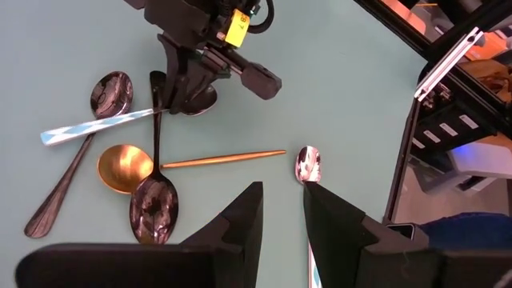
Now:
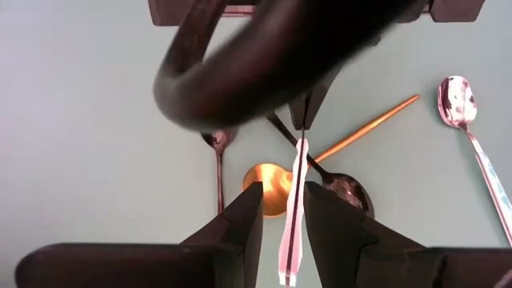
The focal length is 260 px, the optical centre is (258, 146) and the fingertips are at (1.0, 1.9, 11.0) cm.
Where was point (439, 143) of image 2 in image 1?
[285, 194]
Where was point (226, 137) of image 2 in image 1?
[111, 110]
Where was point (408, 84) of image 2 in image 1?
[276, 140]
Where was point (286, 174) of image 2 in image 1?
[148, 163]
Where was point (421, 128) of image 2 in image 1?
[276, 175]
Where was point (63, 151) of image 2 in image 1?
out of view
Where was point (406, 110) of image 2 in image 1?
[268, 158]
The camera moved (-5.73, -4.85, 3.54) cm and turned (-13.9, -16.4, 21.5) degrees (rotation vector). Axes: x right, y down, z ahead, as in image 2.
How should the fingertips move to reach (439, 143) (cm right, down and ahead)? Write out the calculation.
In image 1: (285, 194)
Lens distortion: small
Without the rotation = (285, 194) rotated by (13.9, 16.4, -21.5) degrees = (368, 104)
Disparity in x = 368 − 439 = -71 px
Pixels from centre = 368 − 258 = 110 px
Depth = (focal length × move right − pixels from centre × move ahead) ÷ disparity = (260 × (-5.73) − 110 × 3.54) ÷ (-71) = (-1489.8 − 389.4) ÷ (-71) = -1879.2 ÷ (-71) = 26.5 cm
Right of the camera ≈ 18.7 cm
Down from the camera ≈ -0.3 cm
Offset = (right, down, depth) − fingertips = (18.7, -0.3, 26.5) − (1.0, 1.9, 11.0) = (17.7, -2.2, 15.5) cm
Between the fingers? no
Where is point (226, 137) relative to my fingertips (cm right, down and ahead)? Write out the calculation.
In image 1: (111, 110)
Lens distortion: small
Without the rotation = (111, 110) rotated by (13.9, 16.4, -21.5) degrees = (179, 92)
Disparity in x = 179 − 226 = -47 px
Pixels from centre = 179 − 258 = -79 px
Depth = (focal length × move right − pixels from centre × move ahead) ÷ disparity = (260 × (-5.73) − (-79) × 3.54) ÷ (-47) = (-1489.8 − (-279.66)) ÷ (-47) = -1210.14 ÷ (-47) = 25.7 cm
Right of the camera = (x − centre x) × depth ÷ focal length = (226 − 258) × 25.7 ÷ 260 = -3.2 cm
Down from the camera = (y − centre y) × depth ÷ focal length = (137 − 146) × 25.7 ÷ 260 = -0.9 cm
Offset = (right, down, depth) − fingertips = (-3.2, -0.9, 25.7) − (1.0, 1.9, 11.0) = (-4.2, -2.8, 14.7) cm
Between the fingers? no
